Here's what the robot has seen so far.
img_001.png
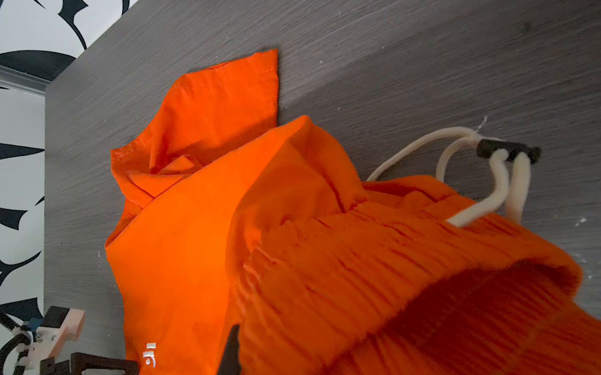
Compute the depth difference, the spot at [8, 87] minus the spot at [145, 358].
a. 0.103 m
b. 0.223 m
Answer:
b.
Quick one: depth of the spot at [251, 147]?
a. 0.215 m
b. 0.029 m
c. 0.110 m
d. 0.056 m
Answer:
a.
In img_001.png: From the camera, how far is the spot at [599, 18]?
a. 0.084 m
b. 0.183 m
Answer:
b.
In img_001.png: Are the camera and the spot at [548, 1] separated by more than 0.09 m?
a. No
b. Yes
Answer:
b.
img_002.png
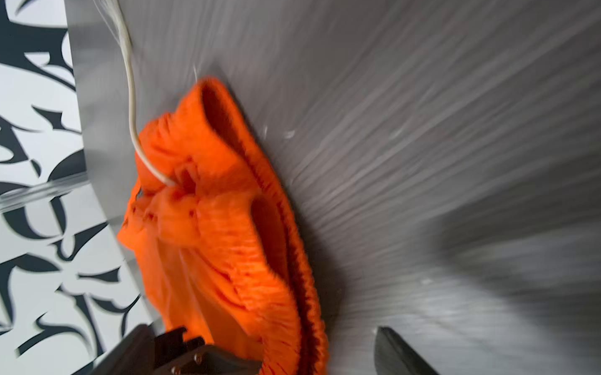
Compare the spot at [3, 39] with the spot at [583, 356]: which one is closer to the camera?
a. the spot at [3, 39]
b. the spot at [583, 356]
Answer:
b.
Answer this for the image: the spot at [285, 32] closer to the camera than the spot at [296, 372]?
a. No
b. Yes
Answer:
b.
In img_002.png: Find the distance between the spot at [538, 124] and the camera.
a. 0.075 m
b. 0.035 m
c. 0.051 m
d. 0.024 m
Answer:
a.
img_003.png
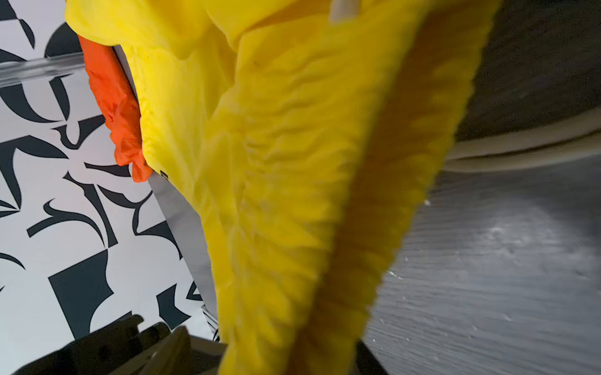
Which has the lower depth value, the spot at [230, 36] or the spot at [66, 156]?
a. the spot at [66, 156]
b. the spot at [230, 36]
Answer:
b.
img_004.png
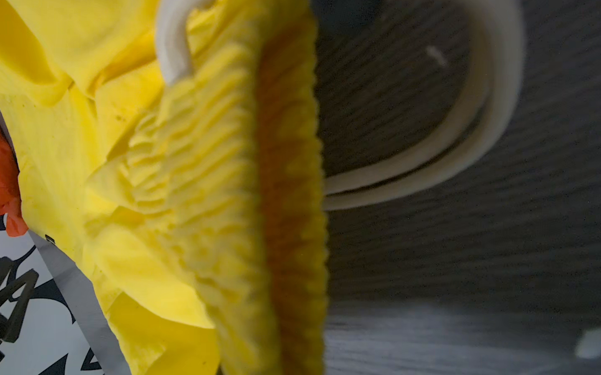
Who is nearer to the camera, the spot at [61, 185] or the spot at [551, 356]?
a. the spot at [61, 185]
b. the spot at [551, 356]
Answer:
b.
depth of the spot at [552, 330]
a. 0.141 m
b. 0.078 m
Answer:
b.
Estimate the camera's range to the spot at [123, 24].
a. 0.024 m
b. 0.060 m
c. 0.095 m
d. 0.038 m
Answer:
c.
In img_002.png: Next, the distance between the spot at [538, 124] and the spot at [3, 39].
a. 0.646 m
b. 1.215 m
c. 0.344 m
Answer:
a.
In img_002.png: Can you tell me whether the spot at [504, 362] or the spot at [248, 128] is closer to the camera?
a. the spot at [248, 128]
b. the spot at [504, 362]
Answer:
b.
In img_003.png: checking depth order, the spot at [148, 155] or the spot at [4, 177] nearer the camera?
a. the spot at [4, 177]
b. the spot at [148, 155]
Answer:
b.
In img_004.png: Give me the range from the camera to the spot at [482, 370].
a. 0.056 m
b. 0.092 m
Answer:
b.
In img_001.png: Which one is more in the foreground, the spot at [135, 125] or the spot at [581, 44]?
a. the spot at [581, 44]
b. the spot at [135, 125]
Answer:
a.
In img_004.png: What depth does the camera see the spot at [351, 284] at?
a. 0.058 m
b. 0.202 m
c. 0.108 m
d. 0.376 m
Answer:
c.
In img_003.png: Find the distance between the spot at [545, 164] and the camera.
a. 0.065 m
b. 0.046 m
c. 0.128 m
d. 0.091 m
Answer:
d.
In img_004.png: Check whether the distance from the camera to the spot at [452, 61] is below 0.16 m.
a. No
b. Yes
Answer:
b.
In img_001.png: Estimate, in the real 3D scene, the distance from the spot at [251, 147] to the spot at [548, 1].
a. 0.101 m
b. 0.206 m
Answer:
b.
